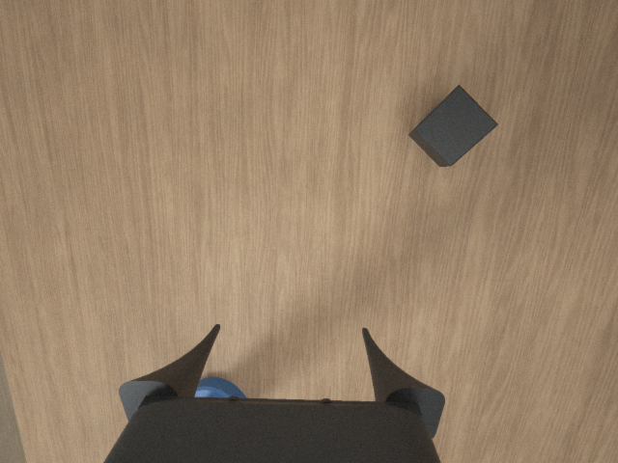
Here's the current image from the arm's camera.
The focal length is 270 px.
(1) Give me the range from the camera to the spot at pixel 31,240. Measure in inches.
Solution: The depth of the spot at pixel 31,240 is 15.2 in.
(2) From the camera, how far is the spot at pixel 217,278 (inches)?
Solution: From the lens, the spot at pixel 217,278 is about 13.0 in away.
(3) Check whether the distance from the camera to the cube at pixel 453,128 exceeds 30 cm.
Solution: nope
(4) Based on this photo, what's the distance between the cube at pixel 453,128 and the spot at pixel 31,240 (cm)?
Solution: A string stretched from the cube at pixel 453,128 to the spot at pixel 31,240 would measure 54.2 cm.
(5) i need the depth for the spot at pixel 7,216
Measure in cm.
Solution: The spot at pixel 7,216 sits 38.7 cm from the camera.
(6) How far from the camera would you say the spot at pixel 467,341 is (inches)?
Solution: The depth of the spot at pixel 467,341 is 11.0 in.
